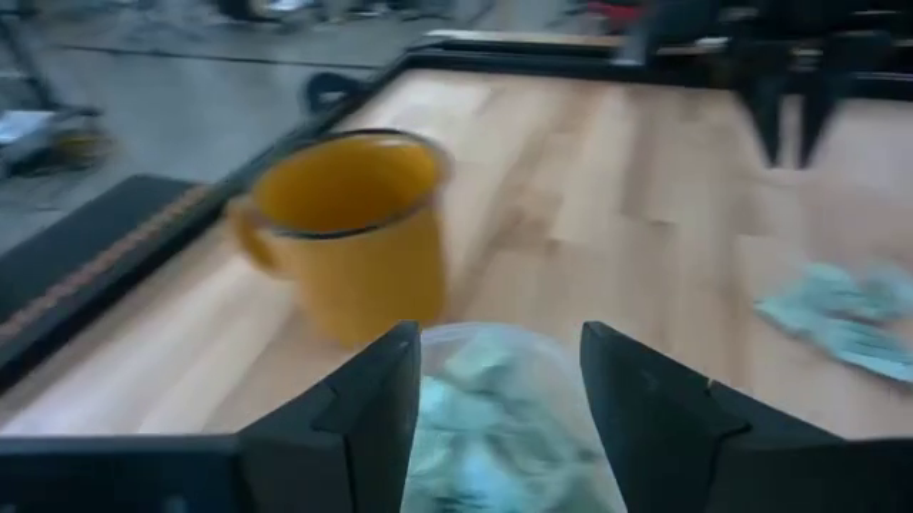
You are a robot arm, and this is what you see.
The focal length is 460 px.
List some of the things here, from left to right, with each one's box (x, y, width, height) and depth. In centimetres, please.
- yellow mug: [227, 130, 221, 218]; 30.5 cm
- light green cloth: [755, 264, 158, 118]; 27.1 cm

